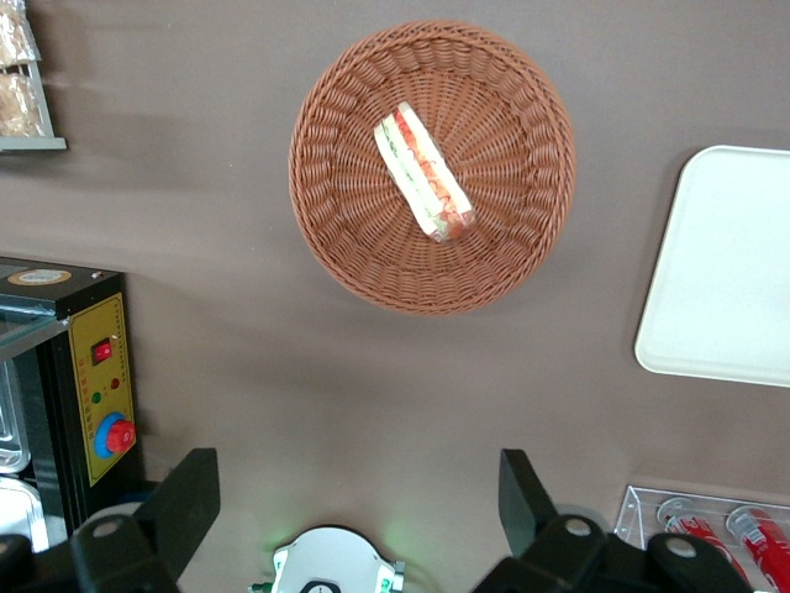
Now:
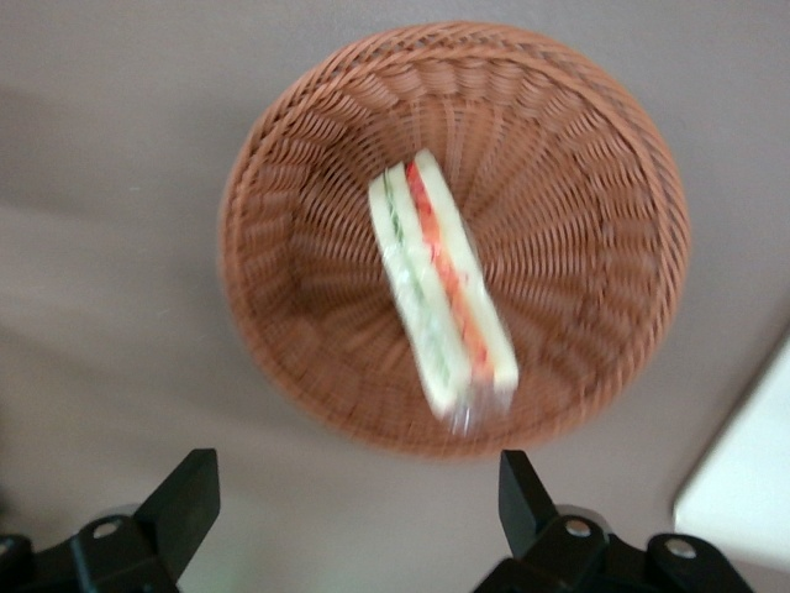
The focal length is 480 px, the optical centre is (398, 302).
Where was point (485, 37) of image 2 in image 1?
[424, 28]
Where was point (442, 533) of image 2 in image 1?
[465, 401]
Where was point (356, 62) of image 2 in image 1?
[355, 55]
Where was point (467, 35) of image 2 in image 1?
[413, 28]
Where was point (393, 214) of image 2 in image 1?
[389, 141]
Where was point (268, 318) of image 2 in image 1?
[322, 228]
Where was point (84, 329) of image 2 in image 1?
[201, 268]
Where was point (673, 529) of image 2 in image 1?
[640, 370]
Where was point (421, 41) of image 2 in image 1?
[389, 36]
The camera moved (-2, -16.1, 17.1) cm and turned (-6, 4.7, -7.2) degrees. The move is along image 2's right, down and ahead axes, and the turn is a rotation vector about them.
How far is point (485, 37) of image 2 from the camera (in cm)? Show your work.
Match in image 1: (424, 28)
Lens distortion: small
Without the rotation = (424, 28) rotated by (6, -4.7, 7.2) degrees = (425, -38)
Shift in y = -38 - 37 = -75 px
Pixels from centre = -38 - 302 = -340 px
Depth = (focal length × move down - pixels from centre × move ahead) / shift = (480 × (-16.1) - (-340) × 17.1) / (-75) = (-7728 - (-5814)) / (-75) = -1914 / (-75) = 25.5 cm
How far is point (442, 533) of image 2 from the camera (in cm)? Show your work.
Match in image 1: (465, 401)
Lens distortion: small
Without the rotation = (465, 401) rotated by (6, -4.7, 7.2) degrees = (415, 354)
Shift in y = 354 - 533 = -179 px
Pixels from centre = 354 - 302 = 52 px
Depth = (focal length × move down - pixels from centre × move ahead) / shift = (480 × (-16.1) - 52 × 17.1) / (-179) = (-7728 - 889.2) / (-179) = -8617.2 / (-179) = 48.1 cm
